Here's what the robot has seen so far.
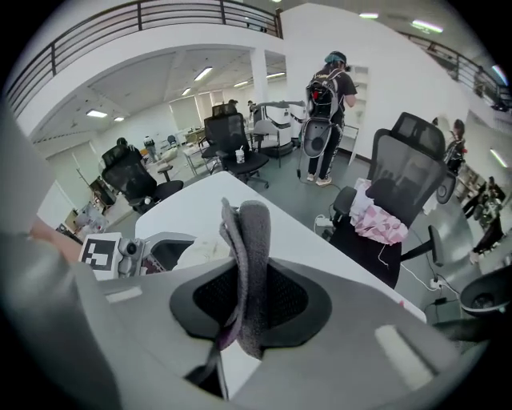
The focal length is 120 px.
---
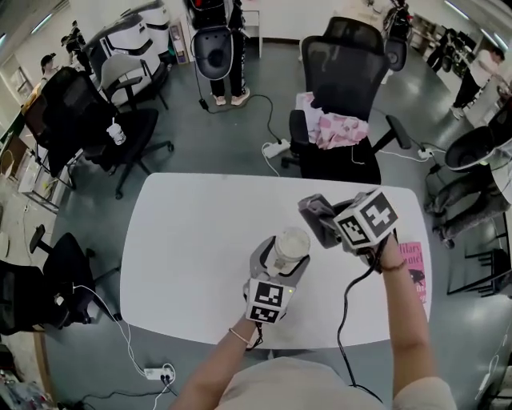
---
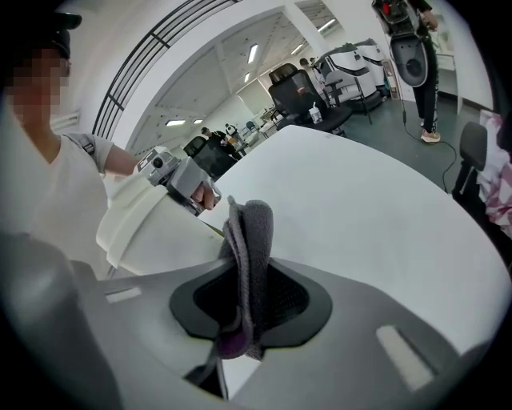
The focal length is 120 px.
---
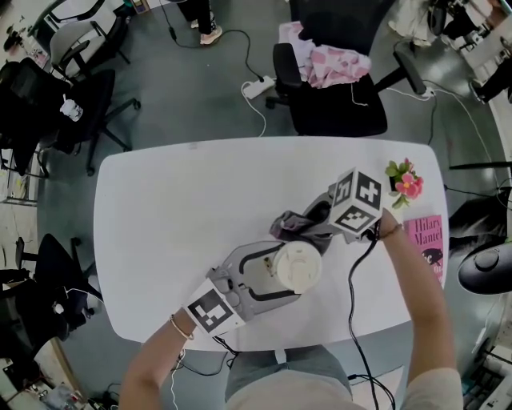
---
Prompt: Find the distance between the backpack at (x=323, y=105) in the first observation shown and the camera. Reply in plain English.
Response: Somewhere near 0.94 m.

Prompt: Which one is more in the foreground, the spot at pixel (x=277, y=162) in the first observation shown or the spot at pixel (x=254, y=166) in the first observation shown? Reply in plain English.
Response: Should be the spot at pixel (x=254, y=166) in the first observation shown.

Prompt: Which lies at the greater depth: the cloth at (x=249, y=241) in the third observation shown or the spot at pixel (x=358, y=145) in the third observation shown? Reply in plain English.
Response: I'd go with the spot at pixel (x=358, y=145) in the third observation shown.

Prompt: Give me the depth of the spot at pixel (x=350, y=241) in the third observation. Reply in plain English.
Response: Maybe 0.12 m.

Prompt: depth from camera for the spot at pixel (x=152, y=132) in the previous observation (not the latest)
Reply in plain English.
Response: Around 2.65 m.

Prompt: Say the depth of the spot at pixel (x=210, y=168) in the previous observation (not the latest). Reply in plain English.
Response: It's 1.51 m away.

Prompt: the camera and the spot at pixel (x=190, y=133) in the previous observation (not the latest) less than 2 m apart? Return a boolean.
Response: false

